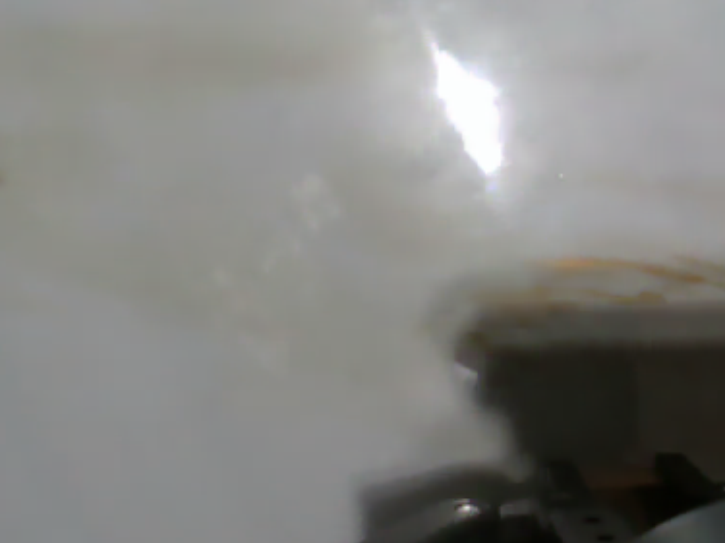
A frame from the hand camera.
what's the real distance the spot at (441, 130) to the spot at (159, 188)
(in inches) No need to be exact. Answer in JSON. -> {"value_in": 3}
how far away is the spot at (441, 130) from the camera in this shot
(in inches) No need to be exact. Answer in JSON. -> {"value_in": 9}
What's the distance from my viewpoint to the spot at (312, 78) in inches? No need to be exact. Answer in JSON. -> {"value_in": 9}
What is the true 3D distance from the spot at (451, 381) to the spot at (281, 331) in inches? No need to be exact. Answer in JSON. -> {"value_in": 2}
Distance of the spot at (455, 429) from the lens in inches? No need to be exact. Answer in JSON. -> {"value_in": 9}
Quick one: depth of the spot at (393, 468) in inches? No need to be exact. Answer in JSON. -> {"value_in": 9}
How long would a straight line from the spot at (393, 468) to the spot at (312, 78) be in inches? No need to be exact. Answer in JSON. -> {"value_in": 4}
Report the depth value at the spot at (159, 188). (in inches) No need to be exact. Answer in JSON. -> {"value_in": 9}
